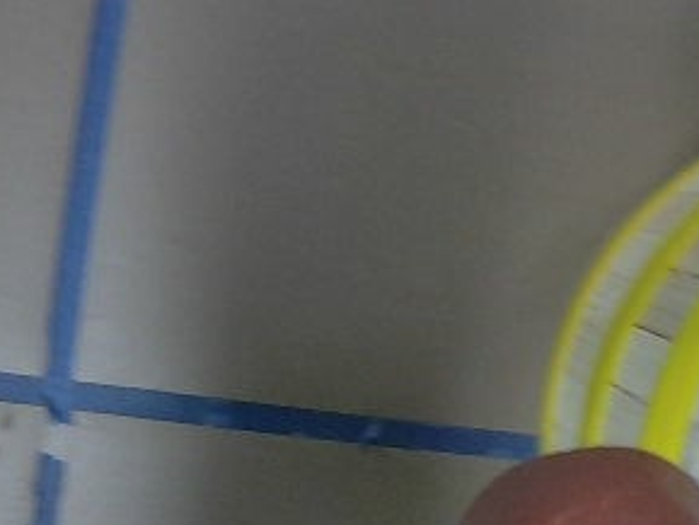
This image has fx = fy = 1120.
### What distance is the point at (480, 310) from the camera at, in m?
0.391 metres

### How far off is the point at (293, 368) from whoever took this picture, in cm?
39.0 centimetres

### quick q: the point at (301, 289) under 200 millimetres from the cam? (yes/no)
no

